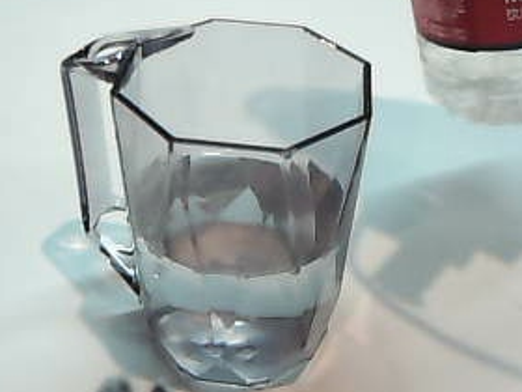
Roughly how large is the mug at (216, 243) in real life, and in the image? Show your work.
True size ≈ 12.2 cm
Endpoints: (216, 19), (216, 385)
Size in the image = 385 - 19 = 366 px
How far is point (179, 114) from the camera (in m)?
0.297
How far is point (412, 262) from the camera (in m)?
0.338
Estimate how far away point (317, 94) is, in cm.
28.1
